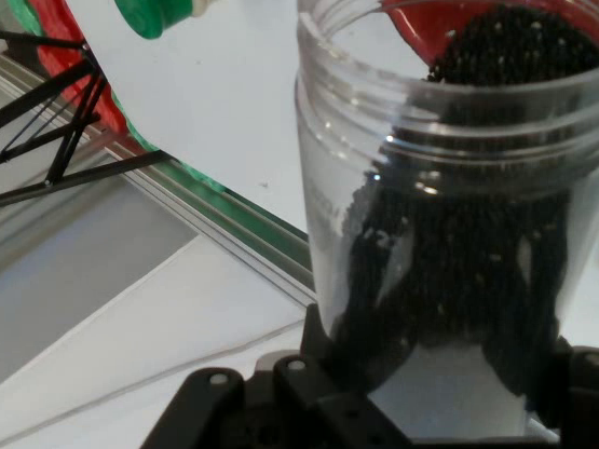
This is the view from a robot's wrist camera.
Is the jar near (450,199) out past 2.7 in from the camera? Yes
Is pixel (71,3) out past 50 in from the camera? No
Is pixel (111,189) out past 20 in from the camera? Yes
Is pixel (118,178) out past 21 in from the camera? Yes
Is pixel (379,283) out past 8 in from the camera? No
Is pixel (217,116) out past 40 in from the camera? No
